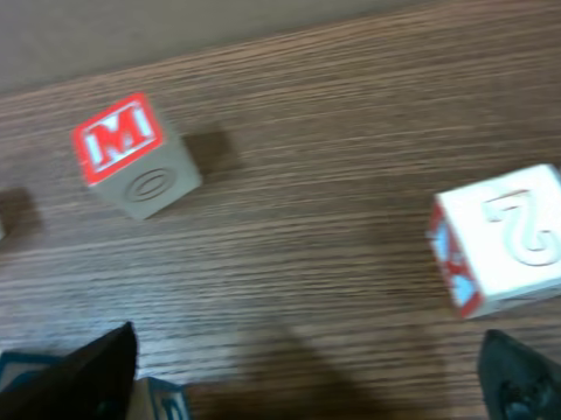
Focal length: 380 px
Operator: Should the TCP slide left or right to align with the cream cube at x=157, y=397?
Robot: left
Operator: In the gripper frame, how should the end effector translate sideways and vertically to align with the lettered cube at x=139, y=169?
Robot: 0.062 m left, 0.027 m up
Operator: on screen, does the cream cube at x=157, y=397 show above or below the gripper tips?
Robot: below
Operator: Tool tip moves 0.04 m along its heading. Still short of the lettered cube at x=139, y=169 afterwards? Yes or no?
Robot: yes
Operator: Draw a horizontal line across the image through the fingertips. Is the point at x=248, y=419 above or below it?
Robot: below
